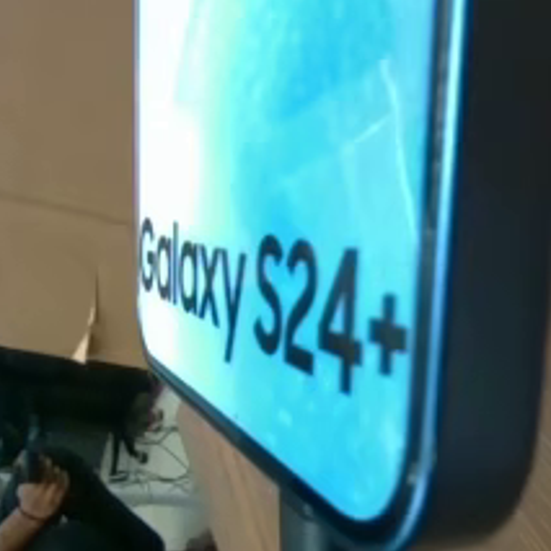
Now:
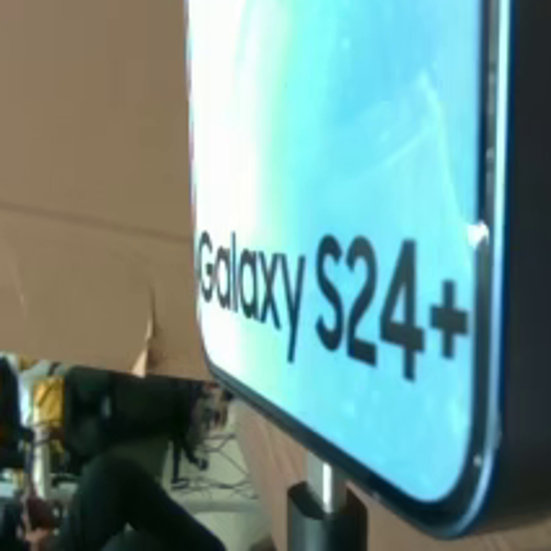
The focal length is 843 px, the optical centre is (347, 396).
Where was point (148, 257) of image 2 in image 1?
[93, 241]
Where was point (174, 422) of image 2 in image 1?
[115, 414]
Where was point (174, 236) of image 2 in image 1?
[118, 220]
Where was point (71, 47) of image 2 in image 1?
[21, 23]
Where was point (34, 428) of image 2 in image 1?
out of view
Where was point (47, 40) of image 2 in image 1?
out of view
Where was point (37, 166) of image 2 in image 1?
out of view
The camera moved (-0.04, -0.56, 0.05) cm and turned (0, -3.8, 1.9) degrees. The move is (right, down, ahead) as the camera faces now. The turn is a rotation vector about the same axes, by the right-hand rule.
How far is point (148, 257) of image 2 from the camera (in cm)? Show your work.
Match in image 1: (93, 241)
Lens distortion: small
Corrected for the turn = (93, 241) rotated by (0, 3.8, -1.9) degrees = (148, 251)
Disparity in y = 251 - 257 = -6 px, too small to triangulate
Depth: about 81.9 cm
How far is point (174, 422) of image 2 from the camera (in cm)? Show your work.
Match in image 1: (115, 414)
Lens distortion: small
Corrected for the turn = (115, 414) rotated by (0, 3.8, -1.9) degrees = (175, 420)
Disparity in y = 420 - 422 = -2 px, too small to triangulate
Depth: about 334.5 cm
